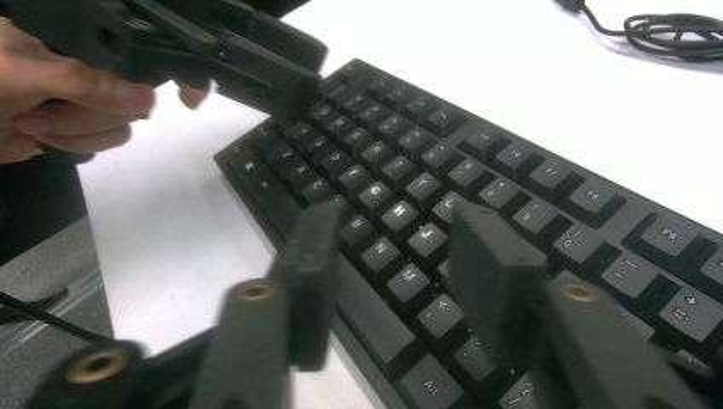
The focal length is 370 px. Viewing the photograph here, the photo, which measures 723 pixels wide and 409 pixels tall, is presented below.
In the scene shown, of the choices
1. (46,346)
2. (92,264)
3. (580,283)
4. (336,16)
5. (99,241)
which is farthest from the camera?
(92,264)

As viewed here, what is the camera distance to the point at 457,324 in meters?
0.133

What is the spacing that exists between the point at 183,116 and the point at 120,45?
204 millimetres

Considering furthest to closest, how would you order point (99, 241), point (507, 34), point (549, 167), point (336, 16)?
1. point (336, 16)
2. point (507, 34)
3. point (99, 241)
4. point (549, 167)

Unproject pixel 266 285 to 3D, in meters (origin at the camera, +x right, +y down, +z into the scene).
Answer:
(-0.018, 0.015, 0.070)

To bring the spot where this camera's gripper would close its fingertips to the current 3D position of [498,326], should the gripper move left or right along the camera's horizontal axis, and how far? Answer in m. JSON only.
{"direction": "right", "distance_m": 0.018}

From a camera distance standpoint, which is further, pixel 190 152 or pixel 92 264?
pixel 92 264

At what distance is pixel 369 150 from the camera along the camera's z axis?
20.4 cm

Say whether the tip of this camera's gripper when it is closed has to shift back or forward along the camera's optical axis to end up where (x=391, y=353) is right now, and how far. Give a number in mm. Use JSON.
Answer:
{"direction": "forward", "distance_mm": 22}

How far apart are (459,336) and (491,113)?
15.0cm

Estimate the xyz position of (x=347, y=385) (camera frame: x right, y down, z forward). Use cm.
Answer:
(-0.5, 7.3, 15.0)

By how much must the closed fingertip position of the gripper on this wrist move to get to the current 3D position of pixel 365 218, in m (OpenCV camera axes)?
(-0.006, -0.002, 0.071)

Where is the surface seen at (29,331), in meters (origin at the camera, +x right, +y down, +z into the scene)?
(-0.988, 0.376, 1.101)

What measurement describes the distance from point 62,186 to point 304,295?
54.82 inches

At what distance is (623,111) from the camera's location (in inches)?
7.95

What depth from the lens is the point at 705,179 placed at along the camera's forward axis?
165 millimetres

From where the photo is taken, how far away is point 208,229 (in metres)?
0.231

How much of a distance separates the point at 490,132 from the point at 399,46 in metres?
0.159

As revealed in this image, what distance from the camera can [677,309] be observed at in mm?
116

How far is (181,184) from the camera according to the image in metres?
0.267

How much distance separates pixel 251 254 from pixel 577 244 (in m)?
0.160

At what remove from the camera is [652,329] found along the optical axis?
11.6cm

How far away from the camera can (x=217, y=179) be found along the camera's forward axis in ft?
0.852

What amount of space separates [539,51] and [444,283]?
0.197 m

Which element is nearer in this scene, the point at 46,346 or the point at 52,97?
the point at 52,97

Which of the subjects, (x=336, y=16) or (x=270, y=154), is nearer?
(x=270, y=154)

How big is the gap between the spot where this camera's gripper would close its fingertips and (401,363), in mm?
53
